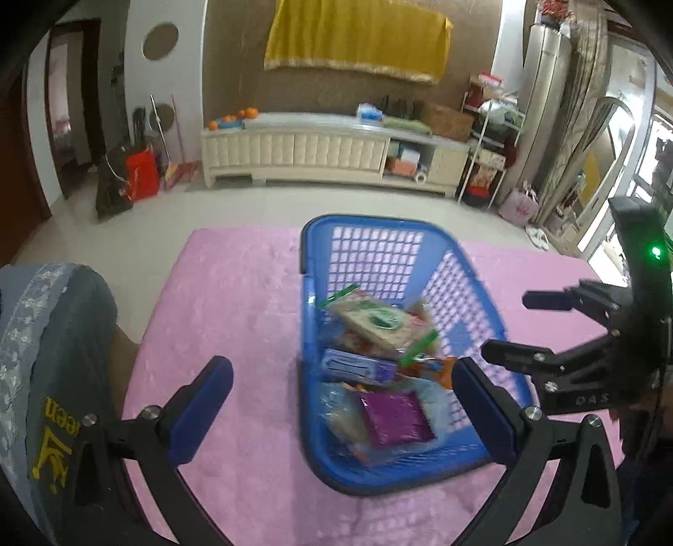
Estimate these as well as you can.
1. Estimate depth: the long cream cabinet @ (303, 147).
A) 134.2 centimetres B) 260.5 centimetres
A) 134.2 centimetres
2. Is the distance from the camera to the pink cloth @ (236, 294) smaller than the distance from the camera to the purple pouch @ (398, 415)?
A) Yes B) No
B) No
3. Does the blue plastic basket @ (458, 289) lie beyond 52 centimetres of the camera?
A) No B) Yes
A) No
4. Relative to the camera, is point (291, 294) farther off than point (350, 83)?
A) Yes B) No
B) No
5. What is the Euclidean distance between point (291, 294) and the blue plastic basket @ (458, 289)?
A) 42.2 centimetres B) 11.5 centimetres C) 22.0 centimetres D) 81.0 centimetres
C) 22.0 centimetres
